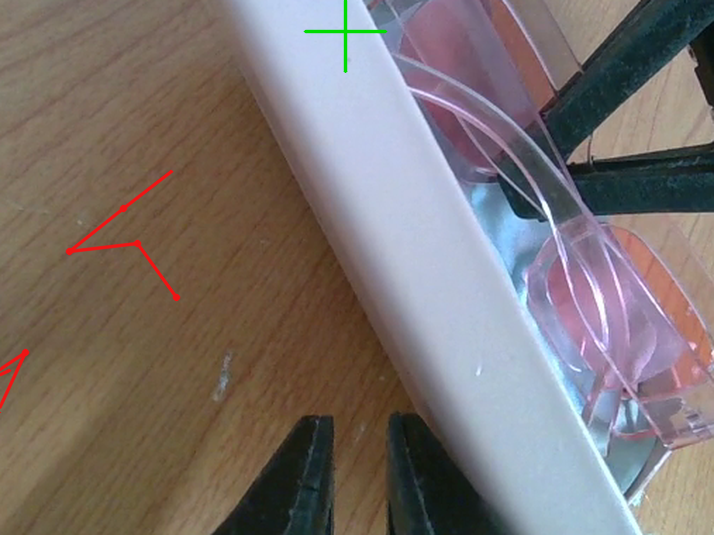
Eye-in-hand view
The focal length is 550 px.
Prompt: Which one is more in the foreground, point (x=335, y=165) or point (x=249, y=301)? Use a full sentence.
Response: From the camera's viewpoint, the closer of point (x=335, y=165) and point (x=249, y=301) is point (x=335, y=165).

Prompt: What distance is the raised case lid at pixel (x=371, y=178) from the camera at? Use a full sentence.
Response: The distance between the lens and the raised case lid at pixel (x=371, y=178) is 7.2 cm.

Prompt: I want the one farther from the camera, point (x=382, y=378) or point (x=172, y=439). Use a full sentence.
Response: Between point (x=382, y=378) and point (x=172, y=439), the one lying at greater depth is point (x=382, y=378).

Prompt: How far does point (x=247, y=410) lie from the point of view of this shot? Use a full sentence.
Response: Judging by eye, point (x=247, y=410) is 12.1 cm from the camera.

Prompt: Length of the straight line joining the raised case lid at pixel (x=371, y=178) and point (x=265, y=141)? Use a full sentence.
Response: The distance from the raised case lid at pixel (x=371, y=178) to point (x=265, y=141) is 7.3 cm.

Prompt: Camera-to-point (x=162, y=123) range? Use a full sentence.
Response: The camera is separated from point (x=162, y=123) by 12.5 cm.

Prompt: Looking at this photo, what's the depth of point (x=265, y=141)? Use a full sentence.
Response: The camera is separated from point (x=265, y=141) by 13.7 cm.

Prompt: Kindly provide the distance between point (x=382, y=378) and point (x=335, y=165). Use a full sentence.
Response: Point (x=382, y=378) and point (x=335, y=165) are 8.0 cm apart.

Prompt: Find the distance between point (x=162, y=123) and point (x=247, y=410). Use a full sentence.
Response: Between point (x=162, y=123) and point (x=247, y=410), the distance is 6.8 cm.

